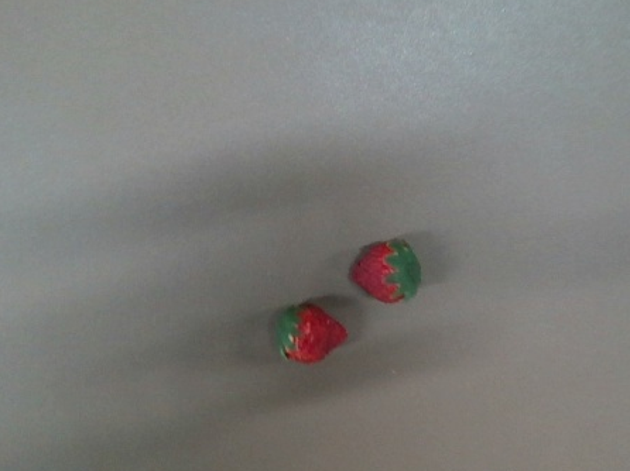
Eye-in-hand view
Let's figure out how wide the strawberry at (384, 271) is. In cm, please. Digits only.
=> 3.5
